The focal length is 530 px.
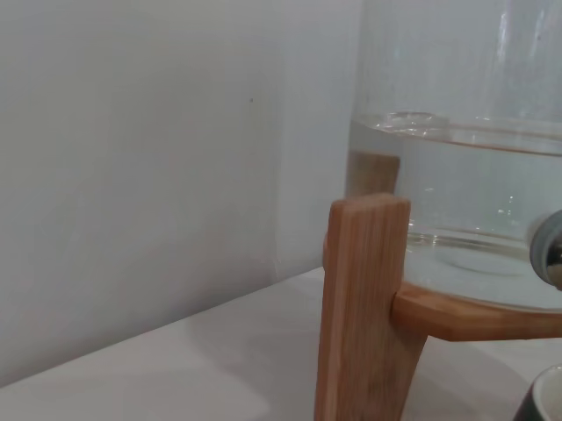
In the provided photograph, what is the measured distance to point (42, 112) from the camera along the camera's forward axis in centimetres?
30.0

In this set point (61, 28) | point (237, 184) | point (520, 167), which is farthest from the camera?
point (237, 184)

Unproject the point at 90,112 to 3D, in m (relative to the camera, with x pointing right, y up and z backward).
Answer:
(-0.109, 0.059, -0.318)

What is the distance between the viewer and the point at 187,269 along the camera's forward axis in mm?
403

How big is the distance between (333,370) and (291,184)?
0.843 ft

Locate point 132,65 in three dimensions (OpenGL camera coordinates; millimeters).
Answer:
(-87, 90, -328)

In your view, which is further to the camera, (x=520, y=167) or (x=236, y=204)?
(x=236, y=204)

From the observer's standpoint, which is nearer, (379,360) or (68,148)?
(379,360)

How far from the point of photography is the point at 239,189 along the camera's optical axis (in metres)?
0.417

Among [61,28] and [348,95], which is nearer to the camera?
[61,28]

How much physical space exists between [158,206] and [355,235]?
20.1cm

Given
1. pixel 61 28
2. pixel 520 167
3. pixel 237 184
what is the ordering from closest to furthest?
pixel 520 167
pixel 61 28
pixel 237 184

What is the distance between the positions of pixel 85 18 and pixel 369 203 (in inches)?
7.90

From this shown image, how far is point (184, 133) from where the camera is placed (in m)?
0.369

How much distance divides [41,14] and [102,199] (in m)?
0.112

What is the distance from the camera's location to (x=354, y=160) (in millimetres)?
259

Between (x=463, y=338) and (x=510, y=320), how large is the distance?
2.0cm

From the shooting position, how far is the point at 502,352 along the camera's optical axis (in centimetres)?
38.1

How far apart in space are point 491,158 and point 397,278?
5.9cm

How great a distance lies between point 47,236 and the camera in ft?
1.055

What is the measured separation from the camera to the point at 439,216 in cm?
22.2

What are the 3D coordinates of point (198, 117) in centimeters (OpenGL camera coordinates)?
(-5.3, 6.6, -37.3)

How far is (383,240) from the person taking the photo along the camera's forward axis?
210mm
